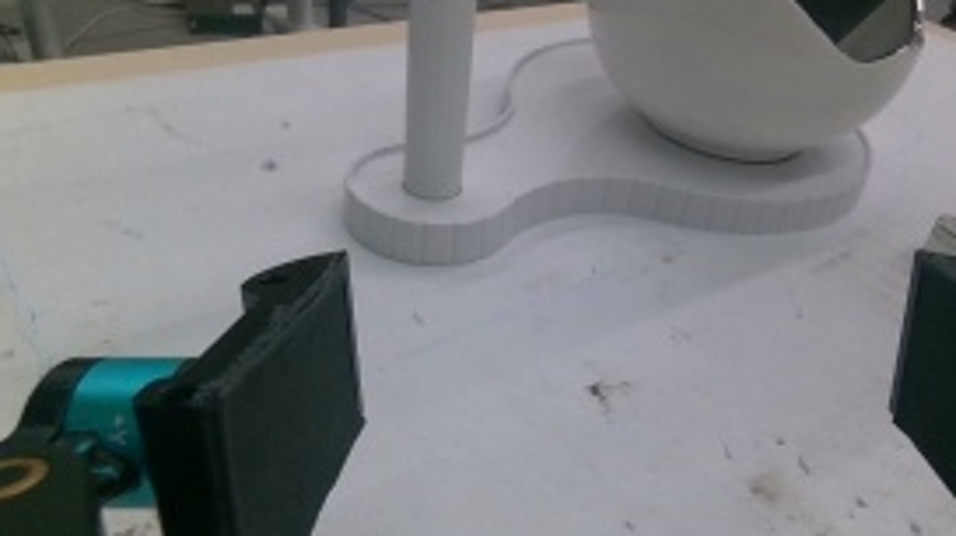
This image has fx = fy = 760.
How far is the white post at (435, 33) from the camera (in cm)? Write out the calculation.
Physical size ≈ 1.8 cm
Opposite edges: (412, 32), (471, 36)
Size in pixels = √((471 - 412)² + (36 - 32)²) = 59 px
Distance from the camera = focal length · physical size / size in pixels = 760 · 1.8 / 59 = 23.2 cm
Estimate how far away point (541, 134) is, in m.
0.31
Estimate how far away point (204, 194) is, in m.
0.26
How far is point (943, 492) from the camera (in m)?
0.20
